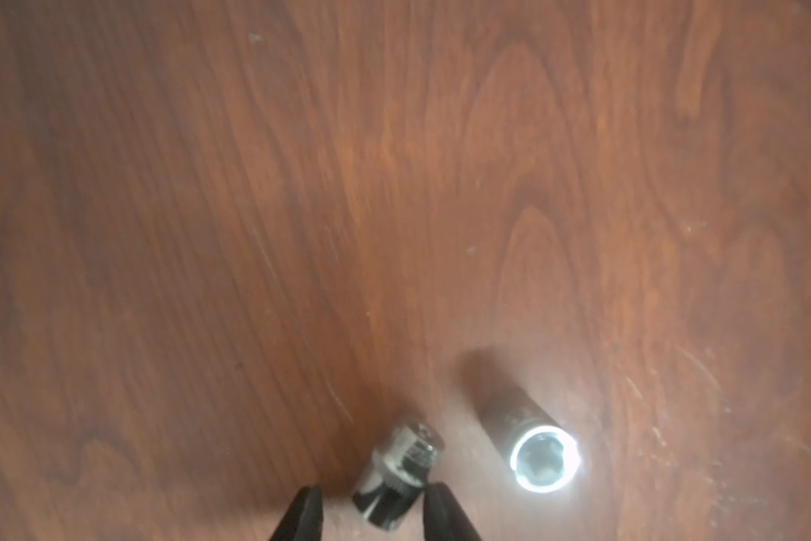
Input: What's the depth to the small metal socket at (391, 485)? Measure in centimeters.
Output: 9.0
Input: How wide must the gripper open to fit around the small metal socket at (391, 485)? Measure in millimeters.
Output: 16
